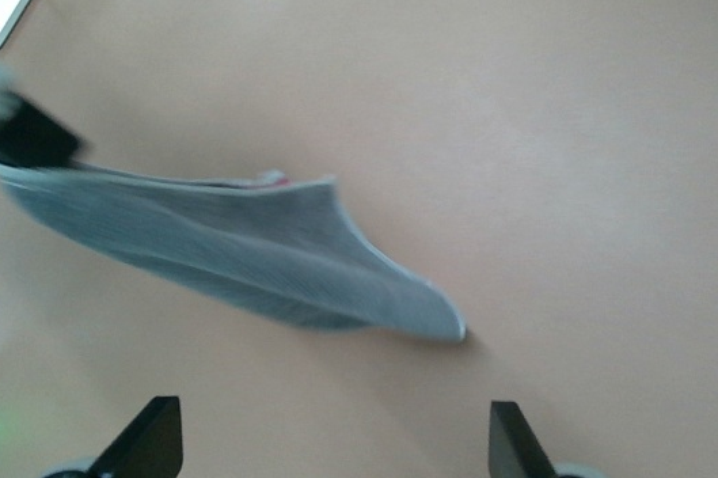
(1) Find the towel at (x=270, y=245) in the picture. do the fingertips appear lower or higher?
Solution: The fingertips are lower in the picture.
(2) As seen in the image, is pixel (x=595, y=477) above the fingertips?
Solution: No.
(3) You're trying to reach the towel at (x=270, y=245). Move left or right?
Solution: To grasp the towel at (x=270, y=245), the jaws have to slide left.
